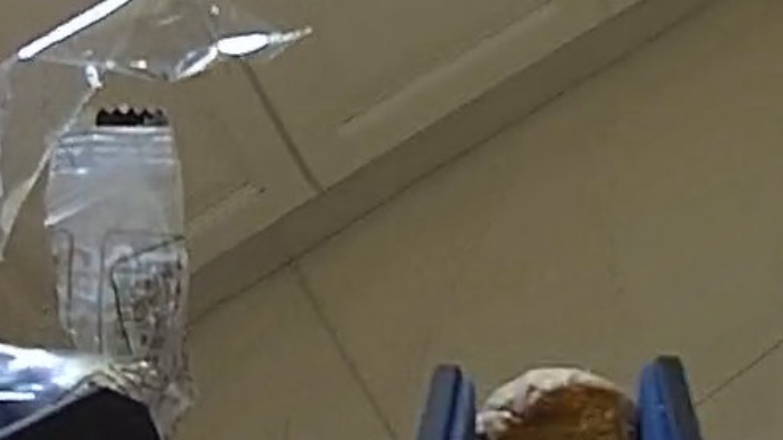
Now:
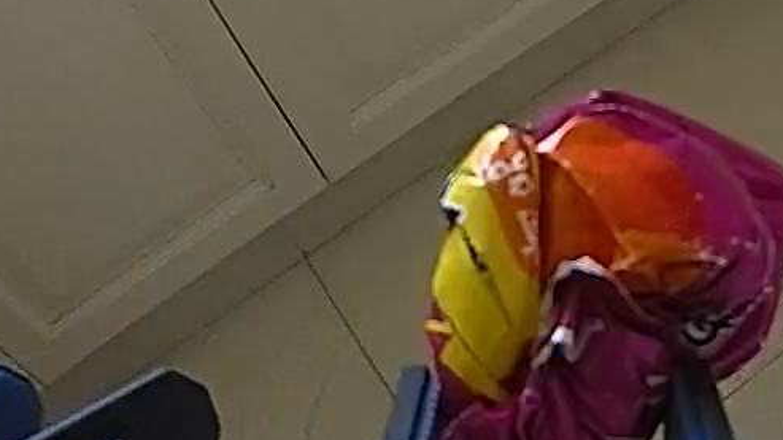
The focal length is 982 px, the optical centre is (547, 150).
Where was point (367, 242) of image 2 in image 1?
[350, 250]
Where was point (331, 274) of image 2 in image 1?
[315, 279]
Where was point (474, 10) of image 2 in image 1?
[464, 32]
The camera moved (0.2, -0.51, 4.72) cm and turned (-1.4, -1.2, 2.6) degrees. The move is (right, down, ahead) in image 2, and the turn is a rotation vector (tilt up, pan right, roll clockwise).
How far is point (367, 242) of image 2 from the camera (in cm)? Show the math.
Match in image 1: (350, 250)
Lens distortion: small
With the camera's turn undone = (350, 250) rotated by (1.4, 1.2, -2.6) degrees = (376, 234)
Parallax in x = 376 - 367 = 9 px, too small to triangulate
Depth by eye ≈ 114.2 cm
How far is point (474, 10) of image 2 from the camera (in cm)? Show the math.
Match in image 1: (464, 32)
Lens distortion: small
With the camera's turn undone = (464, 32) rotated by (1.4, 1.2, -2.6) degrees = (479, 11)
Parallax in x = 479 - 474 = 5 px, too small to triangulate
Depth by eye ≈ 110.3 cm
